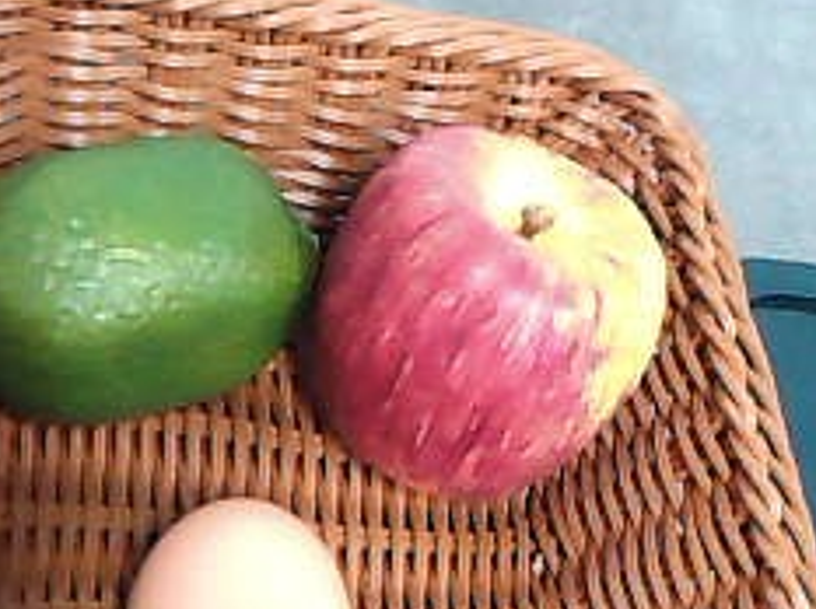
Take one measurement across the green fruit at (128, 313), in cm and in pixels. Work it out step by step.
Real span ≈ 5.3 cm
Opposite edges: (103, 144), (143, 411)
Span in pixels = √((143 - 103)² + (411 - 144)²) = 270 px
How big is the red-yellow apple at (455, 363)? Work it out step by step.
Real span ≈ 7.5 cm
Opposite edges: (394, 475), (568, 163)
Span in pixels = √((568 - 394)² + (475 - 163)²) = 357 px
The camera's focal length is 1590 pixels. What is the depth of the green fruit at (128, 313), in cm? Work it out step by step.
Depth = focal length · real span / span in pixels = 1590 · 5.3 / 270 = 31.2 cm
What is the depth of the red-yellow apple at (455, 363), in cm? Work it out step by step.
Depth = focal length · real span / span in pixels = 1590 · 7.5 / 357 = 33.4 cm
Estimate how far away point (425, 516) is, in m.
0.36
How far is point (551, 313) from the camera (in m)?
0.31
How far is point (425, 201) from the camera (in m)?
0.31
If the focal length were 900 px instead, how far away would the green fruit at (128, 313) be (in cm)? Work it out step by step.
Depth = focal length · real span / span in pixels = 900 · 5.3 / 270 = 17.7 cm
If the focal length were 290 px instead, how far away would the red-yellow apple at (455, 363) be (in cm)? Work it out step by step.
Depth = focal length · real span / span in pixels = 290 · 7.5 / 357 = 6.1 cm
